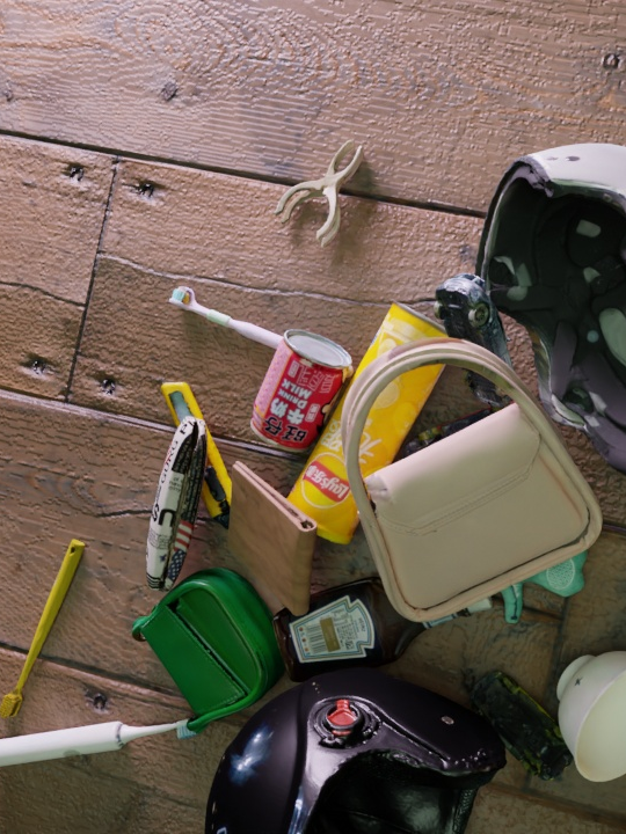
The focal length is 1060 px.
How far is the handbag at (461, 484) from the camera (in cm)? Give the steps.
Edges: (397, 348), (510, 585)
Real span ≈ 21.3 cm
Span in pixels = √((510 − 397)² + (585 − 348)²) = 263 px
Depth = focal length × real span ÷ span in pixels = 1060 × 21.3 ÷ 263 = 85.8 cm
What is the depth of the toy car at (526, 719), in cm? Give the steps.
Edges: (480, 676), (561, 775)
Real span ≈ 11.3 cm
Span in pixels = √((561 − 480)² + (775 − 676)²) = 128 px
Depth = focal length × real span ÷ span in pixels = 1060 × 11.3 ÷ 128 = 93.6 cm
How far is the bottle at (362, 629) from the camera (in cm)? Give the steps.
Edges: (286, 668), (433, 626)
Real span ≈ 13.8 cm
Span in pixels = √((433 − 286)² + (668 − 626)²) = 153 px
Depth = focal length × real span ÷ span in pixels = 1060 × 13.8 ÷ 153 = 95.6 cm
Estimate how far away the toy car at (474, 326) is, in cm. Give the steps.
Edges: (450, 278), (508, 403)
Real span ≈ 11.7 cm
Span in pixels = √((508 − 450)² + (403 − 278)²) = 138 px
Depth = focal length × real span ÷ span in pixels = 1060 × 11.7 ÷ 138 = 89.9 cm
